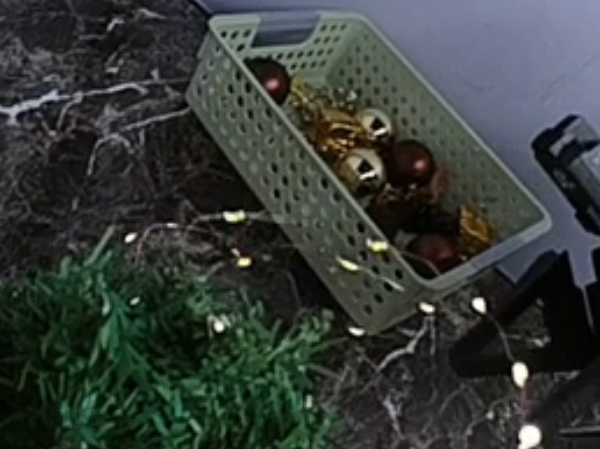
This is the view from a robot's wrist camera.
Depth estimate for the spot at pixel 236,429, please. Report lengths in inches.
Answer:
around 7.8 in
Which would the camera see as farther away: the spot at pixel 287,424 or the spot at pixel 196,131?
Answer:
the spot at pixel 196,131
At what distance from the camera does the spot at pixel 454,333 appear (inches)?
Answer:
around 26.1 in
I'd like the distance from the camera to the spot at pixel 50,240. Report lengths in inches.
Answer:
around 21.0 in
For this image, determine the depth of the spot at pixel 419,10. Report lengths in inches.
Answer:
around 30.0 in
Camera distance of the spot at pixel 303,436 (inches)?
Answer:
around 8.4 in
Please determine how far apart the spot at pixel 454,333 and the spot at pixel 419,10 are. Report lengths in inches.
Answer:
around 12.6 in
